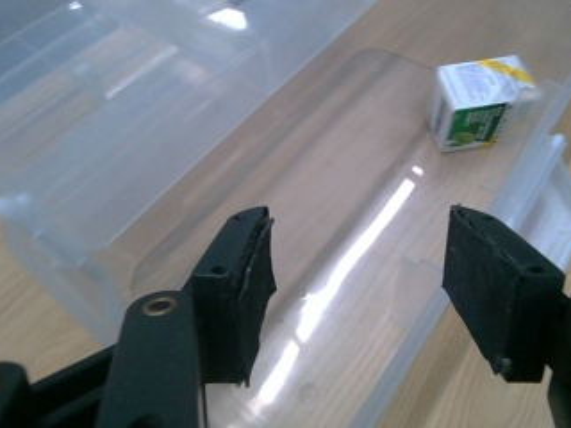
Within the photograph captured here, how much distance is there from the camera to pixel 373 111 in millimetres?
320

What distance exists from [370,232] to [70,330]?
208 mm

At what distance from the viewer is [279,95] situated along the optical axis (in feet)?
1.13

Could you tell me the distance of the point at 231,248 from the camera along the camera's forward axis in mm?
83

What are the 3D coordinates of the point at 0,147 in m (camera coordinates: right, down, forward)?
(-0.247, -0.058, 0.358)

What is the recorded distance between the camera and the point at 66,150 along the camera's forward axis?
1.131 feet

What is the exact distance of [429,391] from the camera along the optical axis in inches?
8.35

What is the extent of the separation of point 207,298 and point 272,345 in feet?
0.58

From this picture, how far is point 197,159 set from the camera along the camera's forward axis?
1.049 feet

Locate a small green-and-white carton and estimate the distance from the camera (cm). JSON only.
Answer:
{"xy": [475, 106], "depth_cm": 24.9}

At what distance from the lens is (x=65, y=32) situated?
1.420 feet

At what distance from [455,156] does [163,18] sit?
338mm

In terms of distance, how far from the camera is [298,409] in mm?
219

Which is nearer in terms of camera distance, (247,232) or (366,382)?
(247,232)

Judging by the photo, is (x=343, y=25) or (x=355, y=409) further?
(x=343, y=25)

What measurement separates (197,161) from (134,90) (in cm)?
11.4

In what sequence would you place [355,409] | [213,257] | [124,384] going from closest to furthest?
1. [124,384]
2. [213,257]
3. [355,409]

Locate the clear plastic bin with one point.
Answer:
(102, 188)

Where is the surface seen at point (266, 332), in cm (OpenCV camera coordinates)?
(-1.1, 7.4, 24.3)
